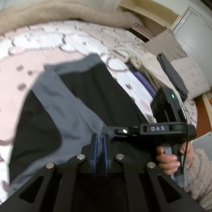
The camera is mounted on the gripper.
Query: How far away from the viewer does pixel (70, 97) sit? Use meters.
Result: Measured from the camera, pixel (70, 97) is 0.19 meters away.
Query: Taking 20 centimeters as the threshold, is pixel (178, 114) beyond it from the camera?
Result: No.
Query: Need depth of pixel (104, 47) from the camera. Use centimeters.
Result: Pixel (104, 47) lies at roughly 44 centimeters from the camera.
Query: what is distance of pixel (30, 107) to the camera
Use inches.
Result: From the lens, pixel (30, 107) is about 6 inches away.
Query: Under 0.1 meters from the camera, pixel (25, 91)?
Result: No.
